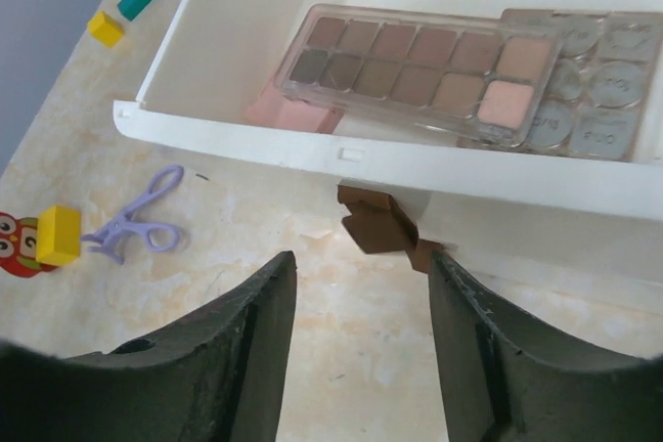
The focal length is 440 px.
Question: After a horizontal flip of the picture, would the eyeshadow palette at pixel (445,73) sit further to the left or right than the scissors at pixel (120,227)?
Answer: Left.

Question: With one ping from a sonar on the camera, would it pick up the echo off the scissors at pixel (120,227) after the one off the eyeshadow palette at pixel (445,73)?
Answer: Yes.

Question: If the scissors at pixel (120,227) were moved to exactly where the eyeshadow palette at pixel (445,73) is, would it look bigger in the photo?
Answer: Yes.

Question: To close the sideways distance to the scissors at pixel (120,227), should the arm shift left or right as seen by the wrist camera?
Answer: Left.

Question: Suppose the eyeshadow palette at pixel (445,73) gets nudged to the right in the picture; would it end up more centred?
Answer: No.

